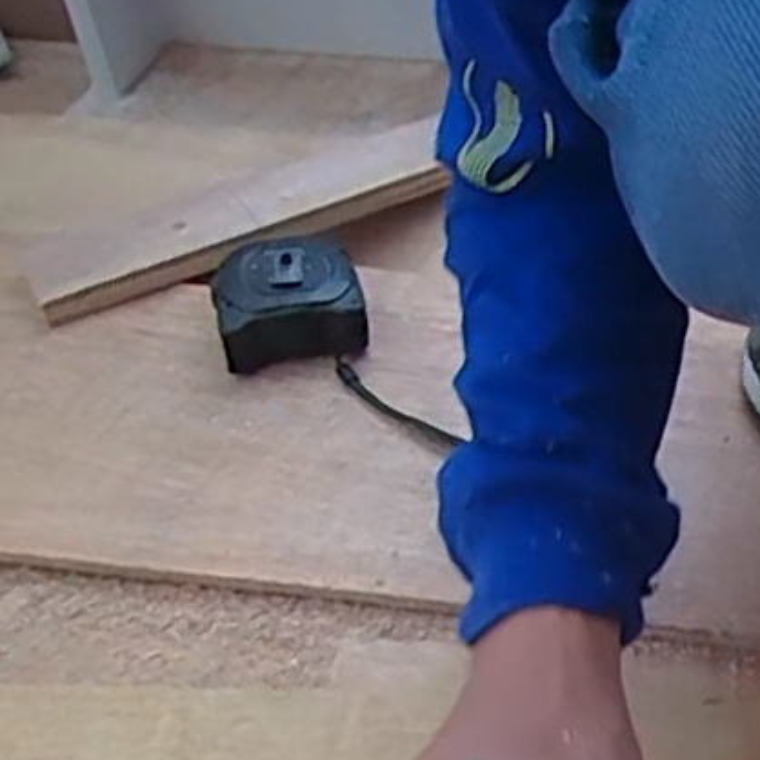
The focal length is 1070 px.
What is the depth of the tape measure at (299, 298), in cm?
63.5
